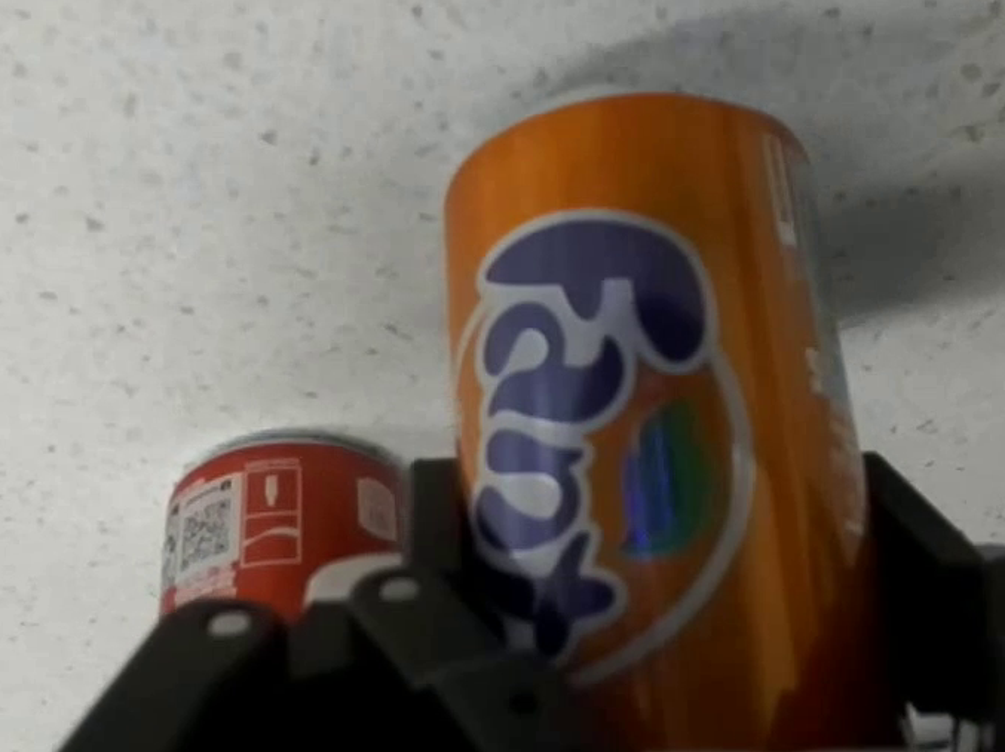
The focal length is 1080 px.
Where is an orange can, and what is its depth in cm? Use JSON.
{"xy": [658, 450], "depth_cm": 13.2}
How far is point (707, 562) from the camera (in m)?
0.128
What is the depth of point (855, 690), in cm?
12.9
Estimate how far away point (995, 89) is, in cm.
17.8
